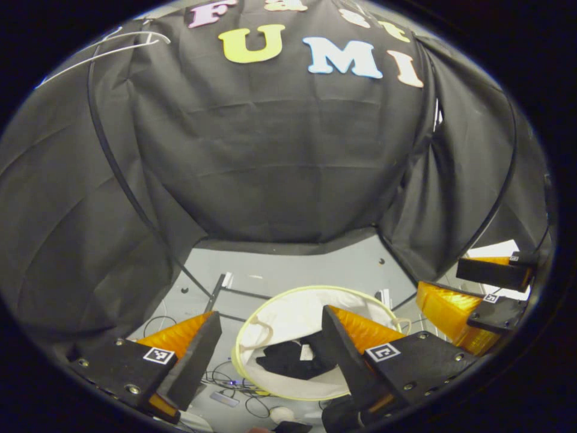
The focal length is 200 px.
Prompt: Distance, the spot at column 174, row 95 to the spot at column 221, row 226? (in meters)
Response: approx. 0.877 m

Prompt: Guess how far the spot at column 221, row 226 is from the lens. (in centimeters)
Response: approx. 110.5 cm

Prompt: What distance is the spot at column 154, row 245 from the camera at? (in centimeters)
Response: approx. 85.1 cm

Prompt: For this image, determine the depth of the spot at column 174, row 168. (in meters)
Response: approx. 0.825 m

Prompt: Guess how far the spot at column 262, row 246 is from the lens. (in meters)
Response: approx. 1.172 m

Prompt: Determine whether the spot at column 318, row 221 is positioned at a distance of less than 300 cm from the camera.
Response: yes

